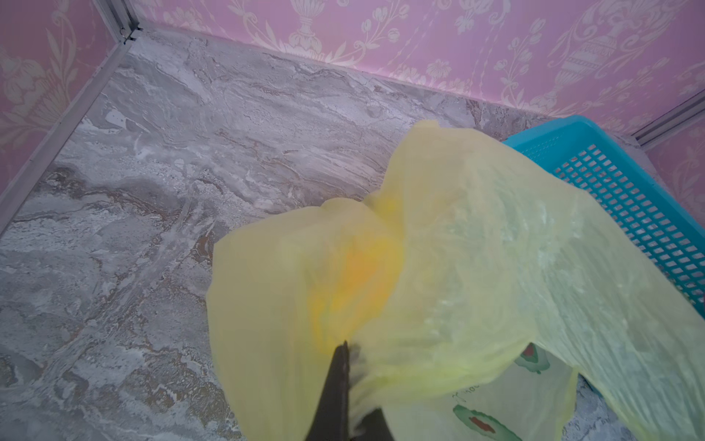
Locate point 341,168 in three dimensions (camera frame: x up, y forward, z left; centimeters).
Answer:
(6.9, 38.6, 1.3)

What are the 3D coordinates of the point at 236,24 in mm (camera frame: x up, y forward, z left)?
(335, 461, 212)

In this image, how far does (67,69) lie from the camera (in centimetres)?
37.6

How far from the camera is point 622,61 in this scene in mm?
500

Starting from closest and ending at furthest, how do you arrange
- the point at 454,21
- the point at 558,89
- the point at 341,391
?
the point at 341,391 → the point at 454,21 → the point at 558,89

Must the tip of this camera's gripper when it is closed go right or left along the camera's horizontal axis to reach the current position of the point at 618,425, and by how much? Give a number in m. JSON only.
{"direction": "right", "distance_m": 0.331}

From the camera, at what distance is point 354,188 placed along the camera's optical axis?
375 millimetres

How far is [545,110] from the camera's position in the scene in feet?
1.960

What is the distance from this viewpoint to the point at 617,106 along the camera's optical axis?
58.8 centimetres

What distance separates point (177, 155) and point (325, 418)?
14.84 inches

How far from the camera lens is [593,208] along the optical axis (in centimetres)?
16.1

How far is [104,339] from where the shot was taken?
23.7 cm

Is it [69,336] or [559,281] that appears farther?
[69,336]

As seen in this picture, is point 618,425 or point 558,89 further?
point 558,89

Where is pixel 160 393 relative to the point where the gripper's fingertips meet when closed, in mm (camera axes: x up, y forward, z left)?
(-102, 135, 174)

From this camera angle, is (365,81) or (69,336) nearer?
(69,336)

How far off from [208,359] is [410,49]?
1.864ft

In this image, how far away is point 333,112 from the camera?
1.425 feet

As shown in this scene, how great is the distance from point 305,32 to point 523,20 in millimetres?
397

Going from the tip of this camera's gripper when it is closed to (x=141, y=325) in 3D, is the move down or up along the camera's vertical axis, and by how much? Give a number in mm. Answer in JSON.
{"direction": "down", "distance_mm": 51}

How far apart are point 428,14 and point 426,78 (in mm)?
113

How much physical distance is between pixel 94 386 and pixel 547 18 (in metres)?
0.781

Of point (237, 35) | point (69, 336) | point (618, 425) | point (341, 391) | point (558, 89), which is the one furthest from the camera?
point (558, 89)

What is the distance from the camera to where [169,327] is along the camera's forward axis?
25.2 cm

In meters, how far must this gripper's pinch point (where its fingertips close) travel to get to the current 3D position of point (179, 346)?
0.239

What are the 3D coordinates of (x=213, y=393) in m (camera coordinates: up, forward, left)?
(-0.158, 0.237, 0.131)

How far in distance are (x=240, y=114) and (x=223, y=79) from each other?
80 millimetres
